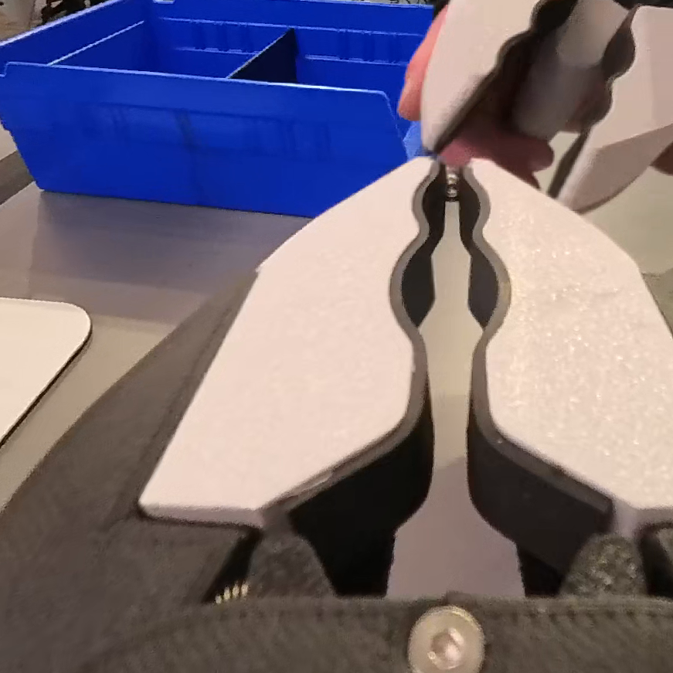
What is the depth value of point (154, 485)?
7.4 cm
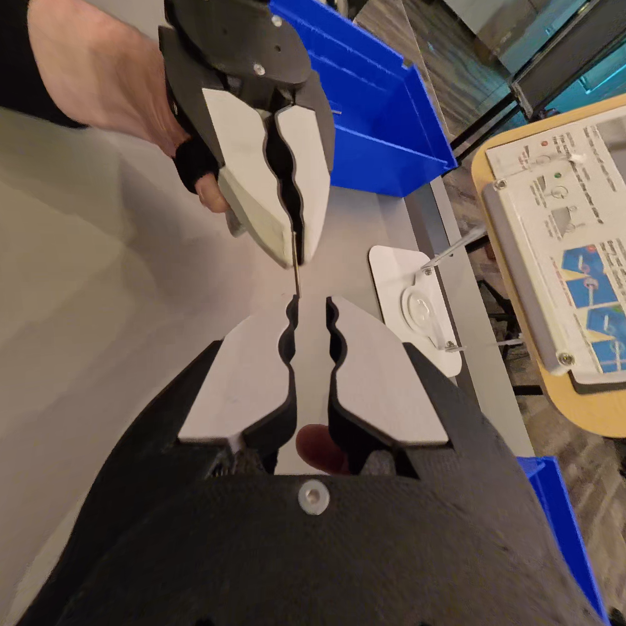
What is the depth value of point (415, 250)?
49.1 cm
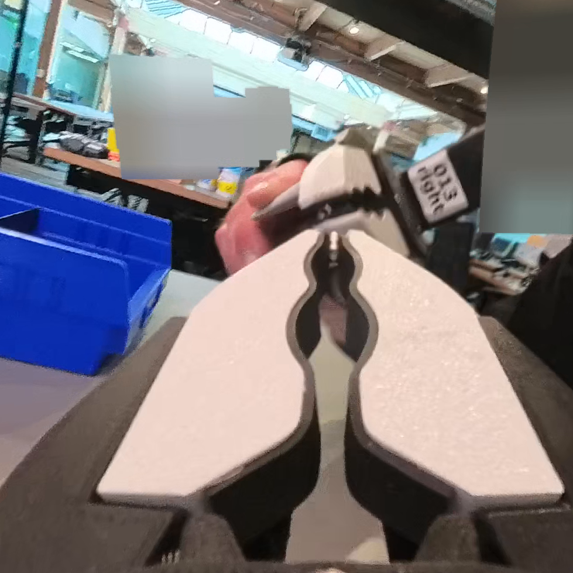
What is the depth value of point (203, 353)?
8.8 cm
